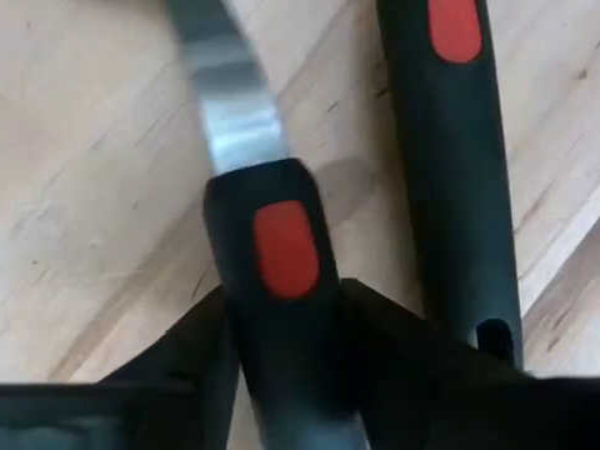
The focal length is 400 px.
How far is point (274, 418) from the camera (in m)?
0.08
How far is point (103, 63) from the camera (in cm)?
10.8
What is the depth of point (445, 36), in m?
0.09
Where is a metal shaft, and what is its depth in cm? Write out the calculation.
Pixel: (216, 86)
Opposite edges: (195, 87), (261, 68)
Span in the image = √((261 − 195)² + (87 − 68)²) = 69 px
Physical span ≈ 1.6 cm
Depth = focal length × physical span ÷ span in the image = 400 × 1.6 ÷ 69 = 9.3 cm
